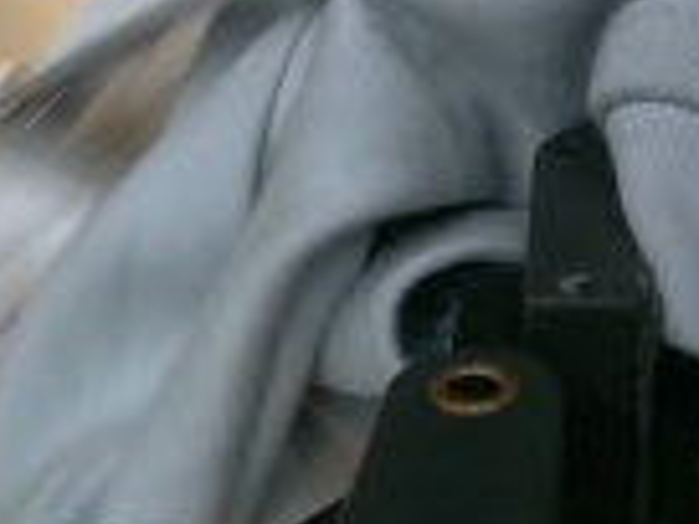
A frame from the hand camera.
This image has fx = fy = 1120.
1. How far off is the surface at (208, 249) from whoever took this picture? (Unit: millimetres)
~114 mm
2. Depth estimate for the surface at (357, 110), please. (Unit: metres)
~0.098 m
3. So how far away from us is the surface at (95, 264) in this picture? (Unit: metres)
~0.116 m
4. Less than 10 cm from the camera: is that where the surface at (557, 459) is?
yes
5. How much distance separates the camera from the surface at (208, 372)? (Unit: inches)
~3.9 in
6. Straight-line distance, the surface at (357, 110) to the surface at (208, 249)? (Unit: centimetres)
~2.4 cm
